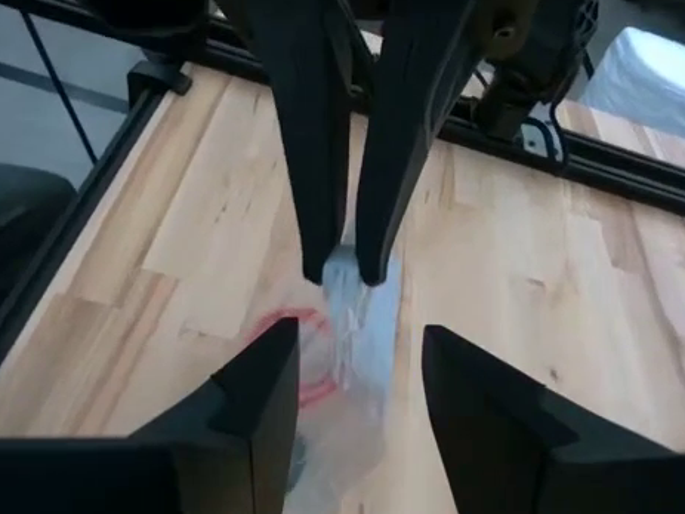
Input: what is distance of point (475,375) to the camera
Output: Its depth is about 0.08 m.
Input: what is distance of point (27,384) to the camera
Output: Its depth is about 0.29 m.
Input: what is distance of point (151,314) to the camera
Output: Its depth is about 0.34 m.
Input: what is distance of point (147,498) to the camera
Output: Its depth is about 0.03 m.
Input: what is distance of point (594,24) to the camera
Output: Its depth is about 0.45 m.
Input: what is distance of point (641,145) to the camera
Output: Its depth is about 0.68 m.
